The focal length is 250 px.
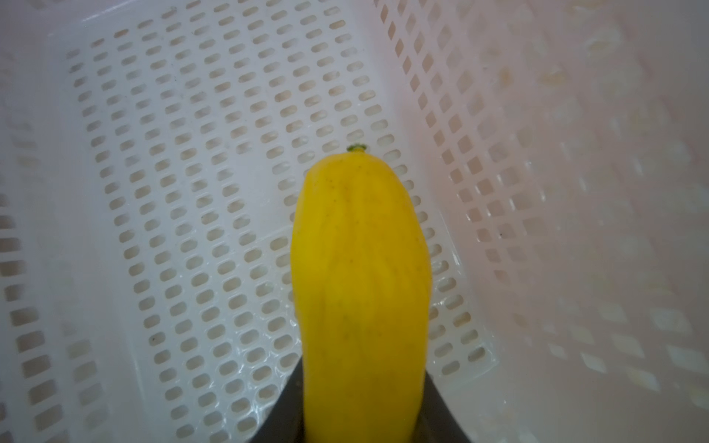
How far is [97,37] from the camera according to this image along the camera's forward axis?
15.6 centimetres

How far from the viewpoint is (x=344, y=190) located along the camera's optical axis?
0.234 feet

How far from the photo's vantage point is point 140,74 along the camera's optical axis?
0.503 feet

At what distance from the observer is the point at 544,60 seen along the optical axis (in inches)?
2.92

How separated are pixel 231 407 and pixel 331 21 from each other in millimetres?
221

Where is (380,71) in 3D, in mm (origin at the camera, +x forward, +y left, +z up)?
(150, -14, 79)

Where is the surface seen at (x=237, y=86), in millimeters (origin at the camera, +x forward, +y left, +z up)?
(153, 74, 72)

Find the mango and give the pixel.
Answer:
(360,269)

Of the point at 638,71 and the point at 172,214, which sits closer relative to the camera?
the point at 638,71

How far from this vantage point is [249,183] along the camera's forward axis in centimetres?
14.7

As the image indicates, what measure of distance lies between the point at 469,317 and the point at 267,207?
0.436 feet

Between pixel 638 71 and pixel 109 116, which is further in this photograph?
pixel 109 116

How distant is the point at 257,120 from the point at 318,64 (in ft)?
0.165

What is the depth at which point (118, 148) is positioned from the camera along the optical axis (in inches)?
5.84

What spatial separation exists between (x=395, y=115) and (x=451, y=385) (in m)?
0.150

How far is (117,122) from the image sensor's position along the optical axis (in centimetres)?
15.0

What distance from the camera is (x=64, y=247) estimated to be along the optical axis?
141mm

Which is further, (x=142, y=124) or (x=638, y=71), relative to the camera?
(x=142, y=124)
